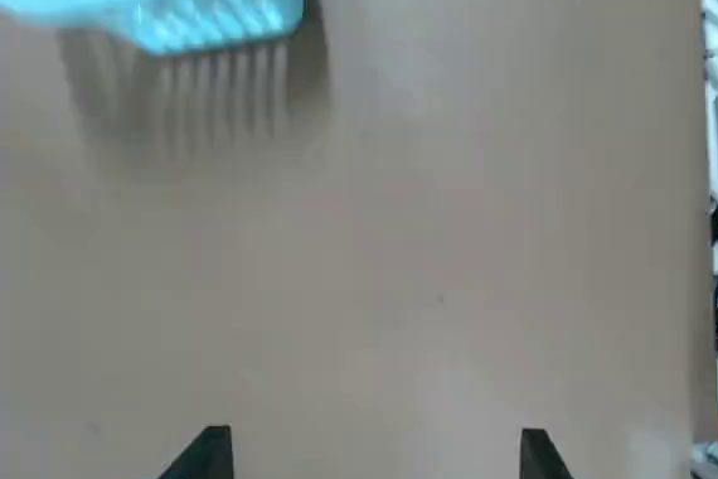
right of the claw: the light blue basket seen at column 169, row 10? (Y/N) N
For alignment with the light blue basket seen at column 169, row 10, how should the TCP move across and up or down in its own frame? left 0.165 m, up 0.216 m
